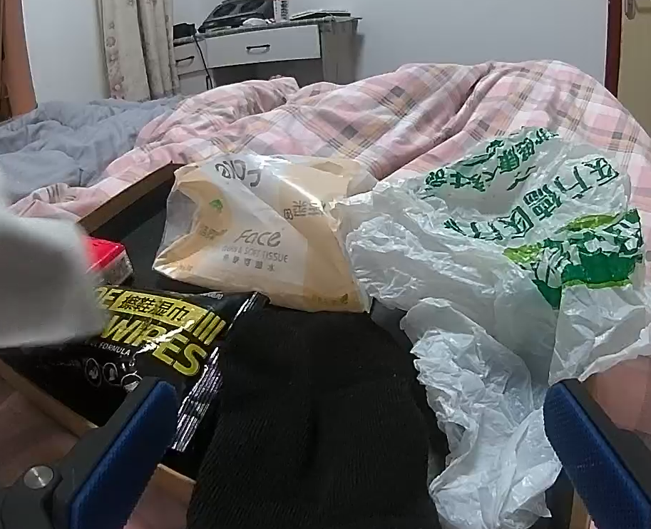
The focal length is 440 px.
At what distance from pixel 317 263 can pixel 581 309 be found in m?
0.119

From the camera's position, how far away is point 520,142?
0.193 metres

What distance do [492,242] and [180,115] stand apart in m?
0.553

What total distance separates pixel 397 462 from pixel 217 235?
0.170 m

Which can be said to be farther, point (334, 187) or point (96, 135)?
point (96, 135)

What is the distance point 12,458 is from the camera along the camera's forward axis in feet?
0.537

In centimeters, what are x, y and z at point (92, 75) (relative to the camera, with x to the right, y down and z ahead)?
(-106.0, -83.4, 164.5)

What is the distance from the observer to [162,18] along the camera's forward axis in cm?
178.8

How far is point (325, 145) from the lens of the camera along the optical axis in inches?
17.60

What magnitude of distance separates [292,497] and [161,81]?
7.053 ft

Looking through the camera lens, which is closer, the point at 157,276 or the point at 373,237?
the point at 373,237

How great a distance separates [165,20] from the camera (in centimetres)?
180.5

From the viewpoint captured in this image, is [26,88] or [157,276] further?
[26,88]

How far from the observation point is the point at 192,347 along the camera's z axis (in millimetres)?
168

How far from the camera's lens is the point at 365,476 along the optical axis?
112 mm

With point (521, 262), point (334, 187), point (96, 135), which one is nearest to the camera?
point (521, 262)

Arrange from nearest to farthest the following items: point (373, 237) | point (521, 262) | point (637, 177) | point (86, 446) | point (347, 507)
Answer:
point (86, 446), point (347, 507), point (521, 262), point (373, 237), point (637, 177)

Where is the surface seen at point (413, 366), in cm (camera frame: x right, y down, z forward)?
(3.2, 3.8, 15.7)

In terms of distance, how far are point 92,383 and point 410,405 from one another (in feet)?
0.432

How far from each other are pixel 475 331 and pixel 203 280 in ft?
0.498

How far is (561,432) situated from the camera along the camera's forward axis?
0.088 metres

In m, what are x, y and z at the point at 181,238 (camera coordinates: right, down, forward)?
(-0.089, -0.016, 0.263)

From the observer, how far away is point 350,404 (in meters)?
0.141
